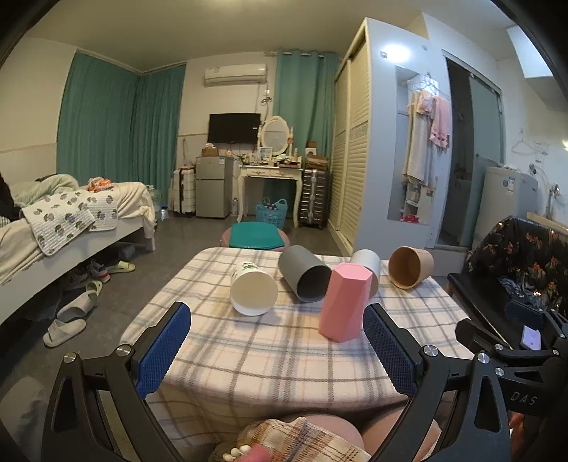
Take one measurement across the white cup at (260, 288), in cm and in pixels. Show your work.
Physical size ≈ 6.9 cm
Endpoints: (231, 287), (278, 290)
Size in the image = √((278 - 231)² + (290 - 287)²) = 47 px
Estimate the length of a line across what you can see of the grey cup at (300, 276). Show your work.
Physical size ≈ 6.5 cm
Endpoints: (291, 288), (316, 257)
Size in the image = √((316 - 291)² + (288 - 257)²) = 40 px
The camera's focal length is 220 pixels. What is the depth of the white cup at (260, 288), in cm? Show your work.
Depth = focal length × physical size / size in the image = 220 × 6.9 / 47 = 32.3 cm
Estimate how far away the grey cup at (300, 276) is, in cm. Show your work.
Depth = focal length × physical size / size in the image = 220 × 6.5 / 40 = 35.8 cm
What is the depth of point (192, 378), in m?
0.196
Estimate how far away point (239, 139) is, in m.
2.715
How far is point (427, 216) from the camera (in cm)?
138.0
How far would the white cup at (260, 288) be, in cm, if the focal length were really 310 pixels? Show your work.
Depth = focal length × physical size / size in the image = 310 × 6.9 / 47 = 45.5 cm
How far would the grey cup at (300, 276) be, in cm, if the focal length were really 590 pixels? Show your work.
Depth = focal length × physical size / size in the image = 590 × 6.5 / 40 = 95.9 cm
